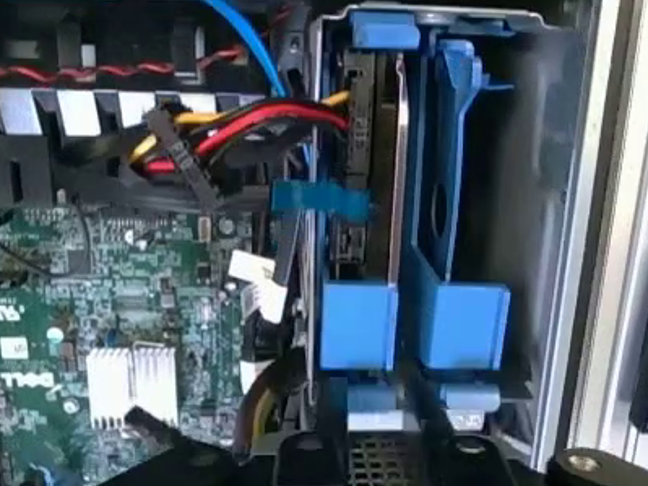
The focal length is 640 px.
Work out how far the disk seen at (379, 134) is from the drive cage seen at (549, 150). 58 millimetres.
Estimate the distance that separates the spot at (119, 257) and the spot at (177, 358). 62 millimetres.
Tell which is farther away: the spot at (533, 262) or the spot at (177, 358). The spot at (177, 358).
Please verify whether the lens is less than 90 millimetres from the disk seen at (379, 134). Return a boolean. False
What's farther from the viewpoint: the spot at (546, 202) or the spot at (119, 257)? The spot at (119, 257).
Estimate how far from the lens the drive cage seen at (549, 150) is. 196 millimetres.
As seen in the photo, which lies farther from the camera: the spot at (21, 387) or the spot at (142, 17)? The spot at (21, 387).
